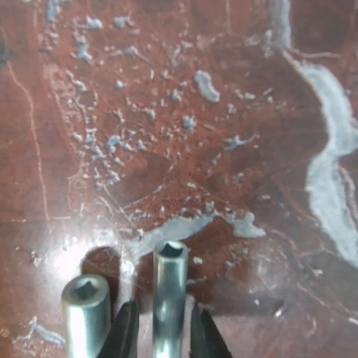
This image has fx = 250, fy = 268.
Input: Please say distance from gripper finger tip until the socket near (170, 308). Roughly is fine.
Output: approx. 1cm
